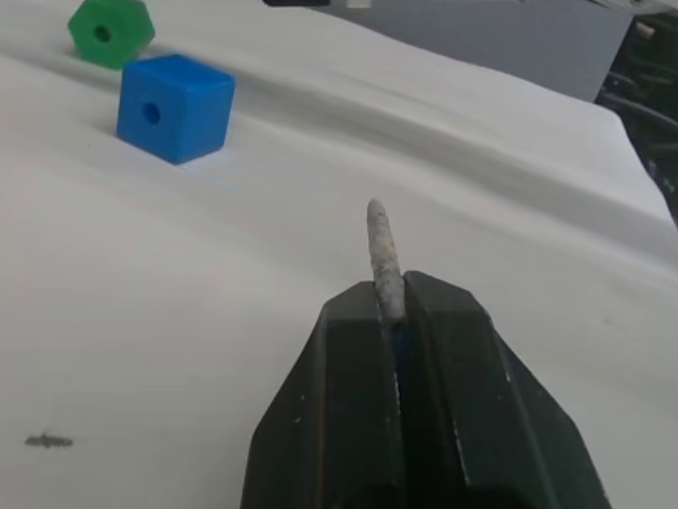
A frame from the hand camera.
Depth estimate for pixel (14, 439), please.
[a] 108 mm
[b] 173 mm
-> a
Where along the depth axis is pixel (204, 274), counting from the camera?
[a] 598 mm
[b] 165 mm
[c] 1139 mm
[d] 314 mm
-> b
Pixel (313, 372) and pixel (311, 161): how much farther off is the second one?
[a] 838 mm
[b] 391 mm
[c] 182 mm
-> c
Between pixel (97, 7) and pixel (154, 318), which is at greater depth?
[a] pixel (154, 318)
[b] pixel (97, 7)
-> b
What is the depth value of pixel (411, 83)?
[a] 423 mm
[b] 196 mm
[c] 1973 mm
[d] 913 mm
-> a
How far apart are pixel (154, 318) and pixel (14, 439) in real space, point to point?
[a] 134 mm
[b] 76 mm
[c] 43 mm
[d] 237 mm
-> c
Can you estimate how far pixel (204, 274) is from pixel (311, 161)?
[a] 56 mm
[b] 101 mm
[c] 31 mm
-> b
